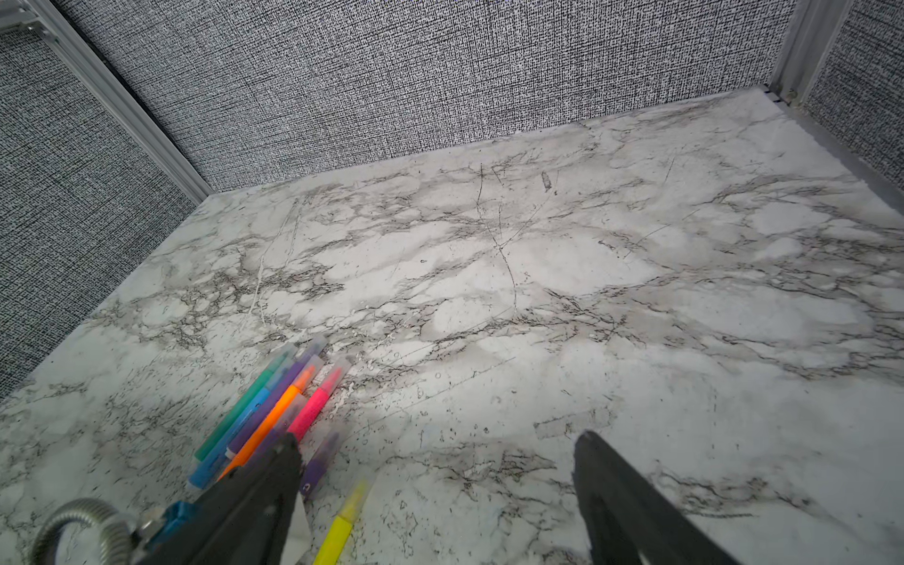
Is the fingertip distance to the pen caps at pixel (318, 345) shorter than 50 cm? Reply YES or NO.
YES.
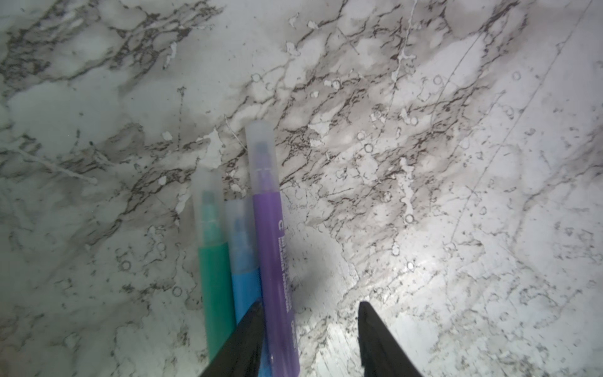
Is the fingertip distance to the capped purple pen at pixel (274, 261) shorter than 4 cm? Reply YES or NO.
YES.
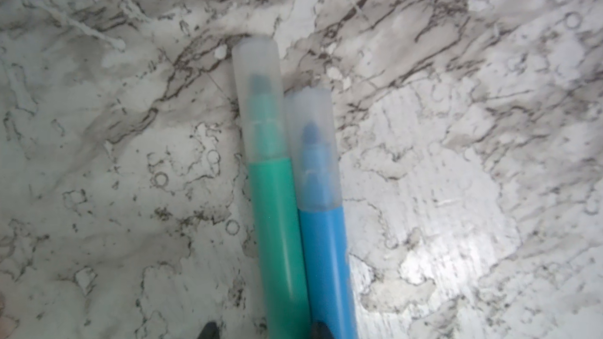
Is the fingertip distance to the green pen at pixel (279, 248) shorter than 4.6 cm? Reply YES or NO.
YES.
